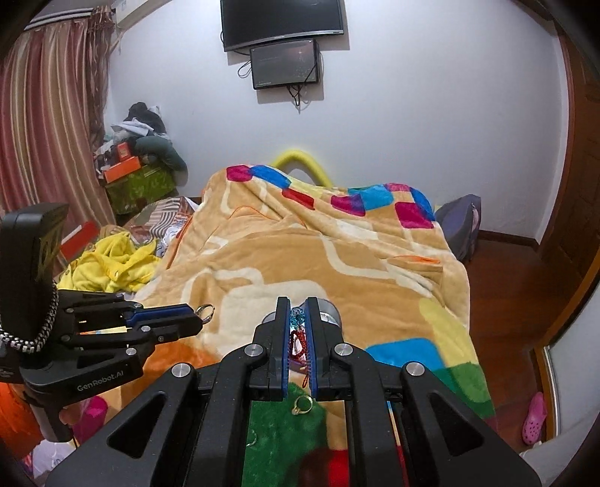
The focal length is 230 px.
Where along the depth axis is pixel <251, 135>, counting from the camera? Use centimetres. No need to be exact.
140 centimetres.

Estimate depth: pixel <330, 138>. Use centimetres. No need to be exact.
129 centimetres.

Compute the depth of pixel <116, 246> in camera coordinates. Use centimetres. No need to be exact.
60 centimetres.

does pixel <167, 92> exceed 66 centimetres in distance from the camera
Yes.

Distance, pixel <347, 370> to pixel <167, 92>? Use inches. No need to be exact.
79 inches.

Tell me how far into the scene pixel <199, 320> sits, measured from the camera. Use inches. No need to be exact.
6 inches.

